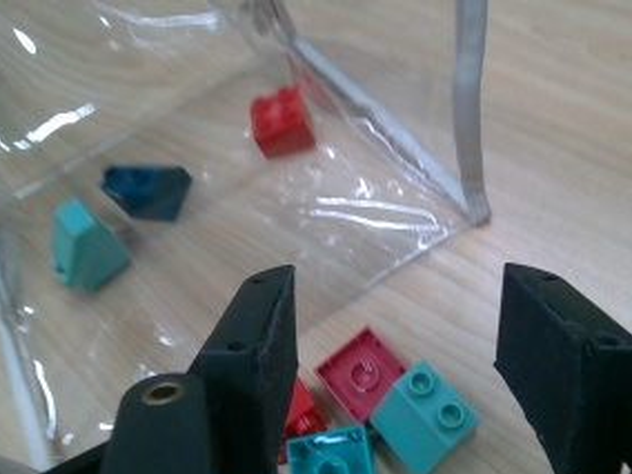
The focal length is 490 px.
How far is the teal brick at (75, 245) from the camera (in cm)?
24.5
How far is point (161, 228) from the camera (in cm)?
28.1
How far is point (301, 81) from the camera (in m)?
0.321
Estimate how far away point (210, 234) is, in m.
0.272
